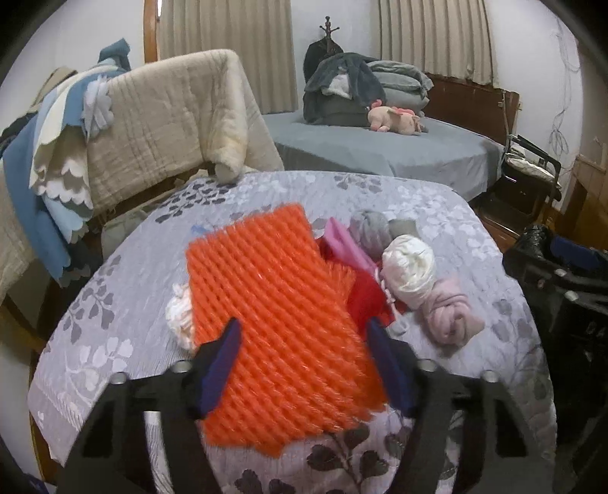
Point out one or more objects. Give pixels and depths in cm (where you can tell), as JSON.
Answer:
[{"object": "white wad", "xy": [409, 266], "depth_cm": 17.0}, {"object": "orange foam net sheet", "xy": [277, 312]}, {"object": "pink wad", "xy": [452, 315], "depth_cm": 14.8}]

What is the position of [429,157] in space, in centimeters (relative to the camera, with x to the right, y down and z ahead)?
(48.5, -39.0, 74.1)

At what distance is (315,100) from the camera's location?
1221mm

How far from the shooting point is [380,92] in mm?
1066

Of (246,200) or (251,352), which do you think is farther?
(246,200)

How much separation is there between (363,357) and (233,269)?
9.1cm

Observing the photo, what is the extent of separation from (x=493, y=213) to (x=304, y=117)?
58.56 inches

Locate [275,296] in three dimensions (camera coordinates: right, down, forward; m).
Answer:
(-0.015, 0.020, 0.125)

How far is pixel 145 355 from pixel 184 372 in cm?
13.7

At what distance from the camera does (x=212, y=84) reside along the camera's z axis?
1.162 ft

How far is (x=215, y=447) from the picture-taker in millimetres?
107

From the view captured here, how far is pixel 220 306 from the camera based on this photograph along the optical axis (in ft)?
0.419

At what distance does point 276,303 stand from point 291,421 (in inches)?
2.47

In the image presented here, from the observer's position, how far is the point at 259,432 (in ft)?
0.278

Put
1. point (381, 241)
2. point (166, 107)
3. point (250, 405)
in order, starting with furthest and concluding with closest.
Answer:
1. point (166, 107)
2. point (381, 241)
3. point (250, 405)

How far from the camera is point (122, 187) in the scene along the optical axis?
360 millimetres

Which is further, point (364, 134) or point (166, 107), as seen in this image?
point (364, 134)

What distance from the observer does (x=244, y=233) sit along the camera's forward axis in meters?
0.155
